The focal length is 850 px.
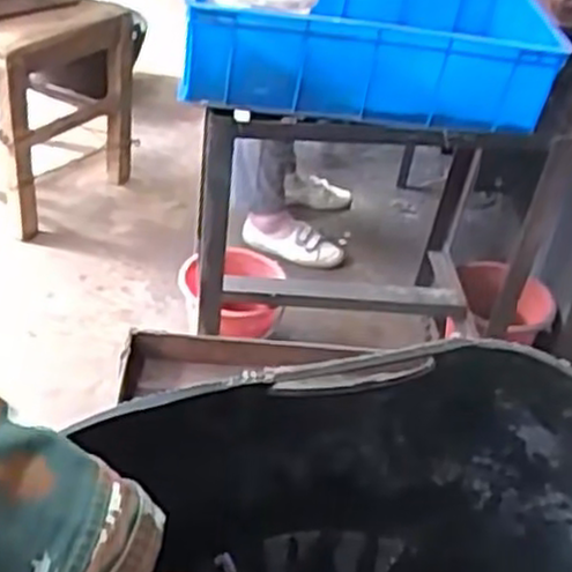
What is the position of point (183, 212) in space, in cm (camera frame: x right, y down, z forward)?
(-27.0, -19.4, 221.2)

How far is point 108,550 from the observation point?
381 millimetres

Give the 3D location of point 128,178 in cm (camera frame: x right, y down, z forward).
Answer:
(-42.2, -28.8, 225.7)

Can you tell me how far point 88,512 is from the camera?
1.257 ft

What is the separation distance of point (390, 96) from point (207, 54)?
0.852ft

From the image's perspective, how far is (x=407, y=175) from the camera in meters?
2.405

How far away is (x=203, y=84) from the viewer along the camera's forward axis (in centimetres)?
123.9

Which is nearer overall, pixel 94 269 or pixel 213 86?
pixel 213 86

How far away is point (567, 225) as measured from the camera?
1.666 metres

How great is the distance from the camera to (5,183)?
2223mm

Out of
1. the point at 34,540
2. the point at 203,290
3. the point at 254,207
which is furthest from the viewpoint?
the point at 254,207

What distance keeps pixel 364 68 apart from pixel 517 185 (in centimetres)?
87.7

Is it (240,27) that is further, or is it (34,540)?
(240,27)

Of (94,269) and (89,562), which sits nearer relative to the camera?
(89,562)

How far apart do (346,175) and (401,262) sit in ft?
1.810

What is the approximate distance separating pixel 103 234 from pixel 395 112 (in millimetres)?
1229

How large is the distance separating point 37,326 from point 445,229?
92.7 cm

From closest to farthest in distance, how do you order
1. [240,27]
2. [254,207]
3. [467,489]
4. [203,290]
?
[467,489] → [240,27] → [203,290] → [254,207]

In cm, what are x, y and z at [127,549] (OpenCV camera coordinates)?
(-7.3, 12.0, 38.8)

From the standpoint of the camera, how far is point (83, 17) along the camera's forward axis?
1917mm

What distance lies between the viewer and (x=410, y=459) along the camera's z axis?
1.833ft

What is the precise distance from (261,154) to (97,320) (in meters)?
0.527

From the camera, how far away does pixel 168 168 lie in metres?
2.259
